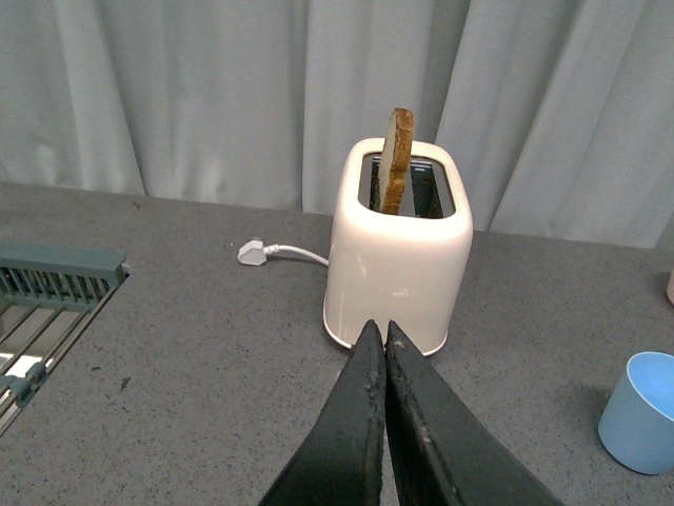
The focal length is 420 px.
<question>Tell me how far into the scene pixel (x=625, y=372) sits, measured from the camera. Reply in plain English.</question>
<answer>The depth is 35.5 centimeters.</answer>
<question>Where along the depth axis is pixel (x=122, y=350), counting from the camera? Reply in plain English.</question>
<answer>It's 44.0 centimeters away.</answer>
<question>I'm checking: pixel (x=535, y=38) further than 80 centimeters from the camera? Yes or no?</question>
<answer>no</answer>
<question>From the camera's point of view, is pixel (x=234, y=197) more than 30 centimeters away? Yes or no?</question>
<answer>yes</answer>
